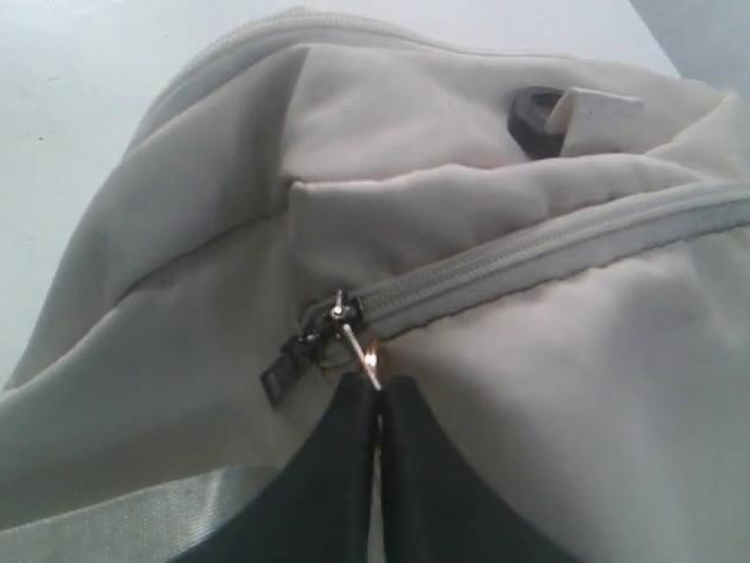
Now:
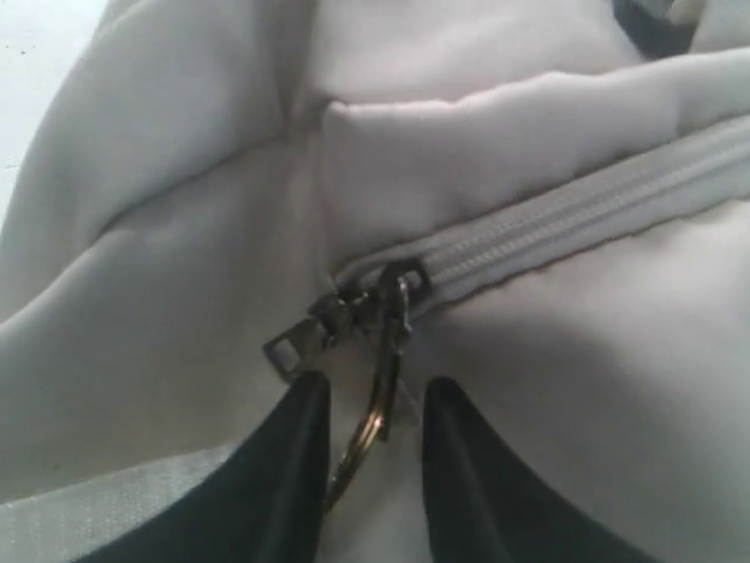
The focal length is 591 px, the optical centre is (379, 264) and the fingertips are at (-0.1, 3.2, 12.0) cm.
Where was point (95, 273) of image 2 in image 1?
[118, 326]
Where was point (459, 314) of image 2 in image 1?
[392, 348]
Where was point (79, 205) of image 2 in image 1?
[107, 276]
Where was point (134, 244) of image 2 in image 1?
[148, 304]
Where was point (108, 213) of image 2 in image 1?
[128, 281]
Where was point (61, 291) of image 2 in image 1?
[93, 341]
